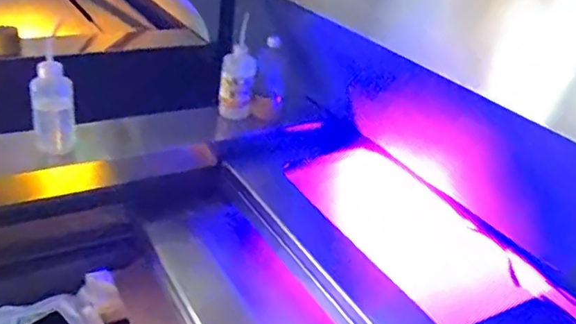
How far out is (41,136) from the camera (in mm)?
1045

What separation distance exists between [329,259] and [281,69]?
17.27 inches

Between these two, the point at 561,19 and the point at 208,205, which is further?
the point at 561,19

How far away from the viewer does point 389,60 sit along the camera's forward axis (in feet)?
4.110

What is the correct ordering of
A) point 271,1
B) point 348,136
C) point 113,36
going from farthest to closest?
point 113,36, point 348,136, point 271,1

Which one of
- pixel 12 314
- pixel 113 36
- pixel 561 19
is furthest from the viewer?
pixel 561 19

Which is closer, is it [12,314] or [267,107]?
[12,314]

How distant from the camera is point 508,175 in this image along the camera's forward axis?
1149 millimetres

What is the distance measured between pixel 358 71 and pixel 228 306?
0.595 metres

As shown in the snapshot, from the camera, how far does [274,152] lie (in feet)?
4.080

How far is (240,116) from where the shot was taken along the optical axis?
1.293 metres

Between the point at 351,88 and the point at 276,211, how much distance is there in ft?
1.111

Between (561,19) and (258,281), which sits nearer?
(258,281)

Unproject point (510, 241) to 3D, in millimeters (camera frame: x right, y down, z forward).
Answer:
(445, 159, 1149)

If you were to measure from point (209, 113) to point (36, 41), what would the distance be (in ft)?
2.092

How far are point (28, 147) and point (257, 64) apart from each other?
0.502 metres

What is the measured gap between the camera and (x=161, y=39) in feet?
5.626

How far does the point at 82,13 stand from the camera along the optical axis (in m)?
1.608

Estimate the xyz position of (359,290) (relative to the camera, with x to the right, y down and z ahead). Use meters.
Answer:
(0.151, 0.273, 1.213)

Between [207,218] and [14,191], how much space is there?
36.5 cm

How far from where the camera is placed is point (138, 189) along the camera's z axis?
1.096 m

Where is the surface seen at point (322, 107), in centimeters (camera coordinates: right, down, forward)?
(8.2, -13.0, 133.5)

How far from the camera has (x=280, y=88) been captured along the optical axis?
1287 mm
